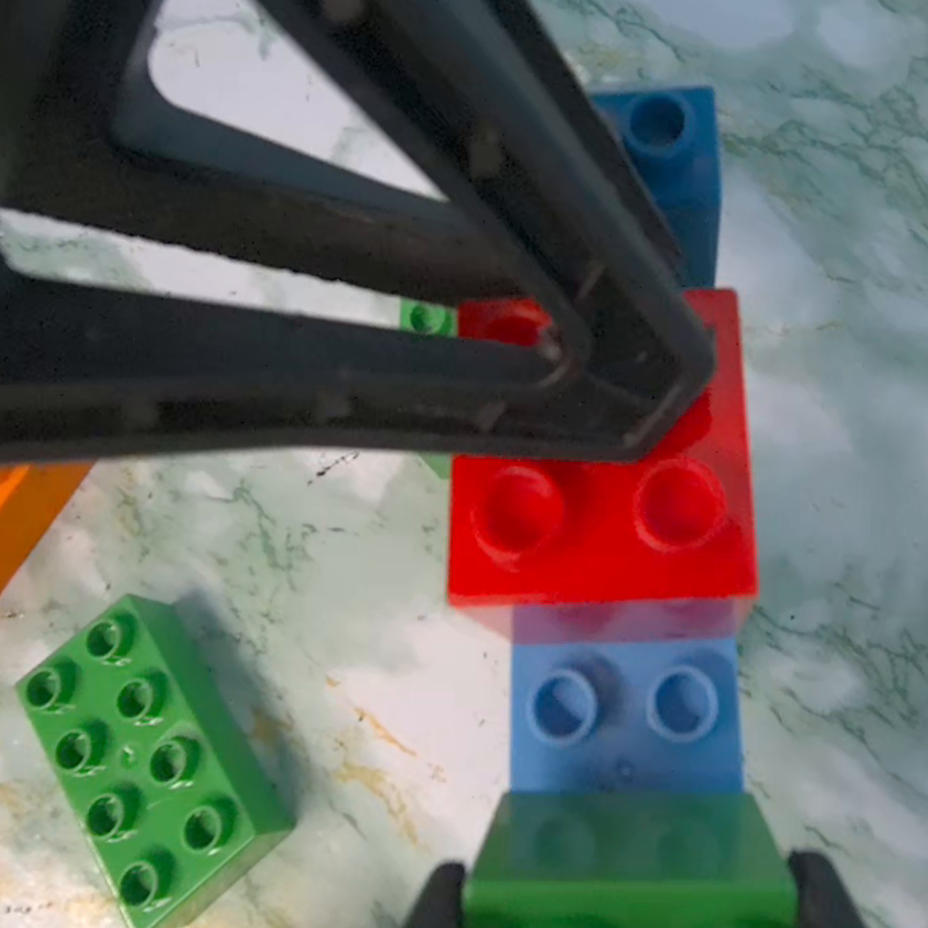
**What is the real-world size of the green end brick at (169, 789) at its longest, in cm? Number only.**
6.2

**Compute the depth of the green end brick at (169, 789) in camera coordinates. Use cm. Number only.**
19.5

